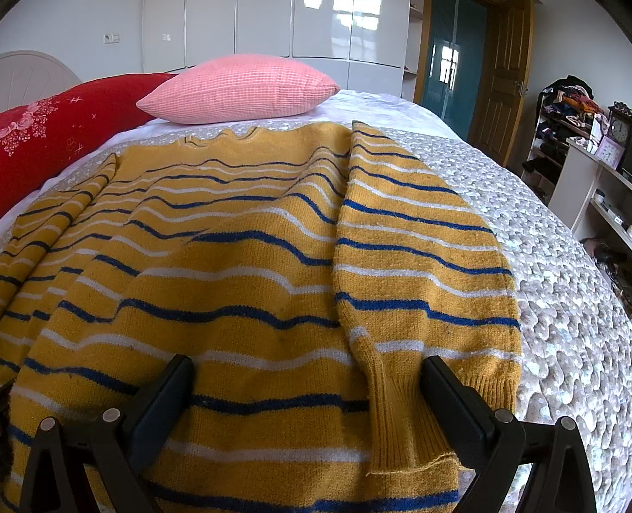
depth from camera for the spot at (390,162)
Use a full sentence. The spot at (390,162) has a depth from the camera of 0.231 m.
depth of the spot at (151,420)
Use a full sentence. Measured from the camera, the spot at (151,420) is 0.059 m away.
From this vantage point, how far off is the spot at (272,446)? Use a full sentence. Looking through the camera, the spot at (272,446) is about 0.073 m away.
